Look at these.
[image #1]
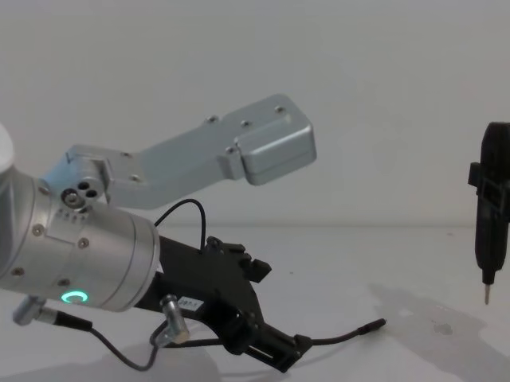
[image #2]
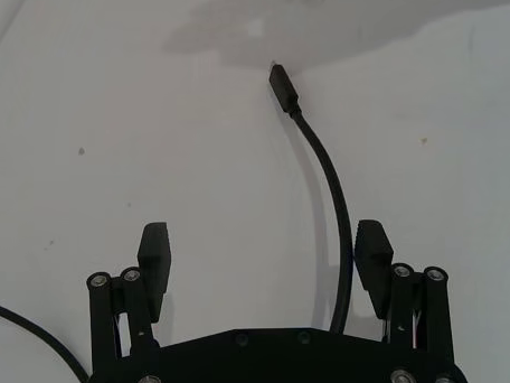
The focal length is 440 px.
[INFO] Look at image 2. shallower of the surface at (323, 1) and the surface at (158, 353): the surface at (158, 353)
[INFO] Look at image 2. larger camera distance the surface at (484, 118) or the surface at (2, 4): the surface at (2, 4)
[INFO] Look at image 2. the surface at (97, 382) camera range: 10 centimetres
